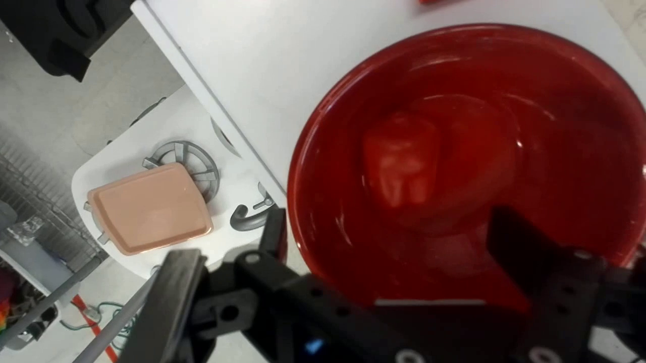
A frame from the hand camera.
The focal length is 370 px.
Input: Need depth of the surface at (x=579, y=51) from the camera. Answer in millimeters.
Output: 139mm
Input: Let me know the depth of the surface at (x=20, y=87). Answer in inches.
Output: 46.1in
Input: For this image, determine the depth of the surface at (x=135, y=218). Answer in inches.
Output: 27.9in
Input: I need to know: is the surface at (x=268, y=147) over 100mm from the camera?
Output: Yep
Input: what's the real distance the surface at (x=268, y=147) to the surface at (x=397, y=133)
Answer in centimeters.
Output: 8.2cm
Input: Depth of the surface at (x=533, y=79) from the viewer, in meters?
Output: 0.161m
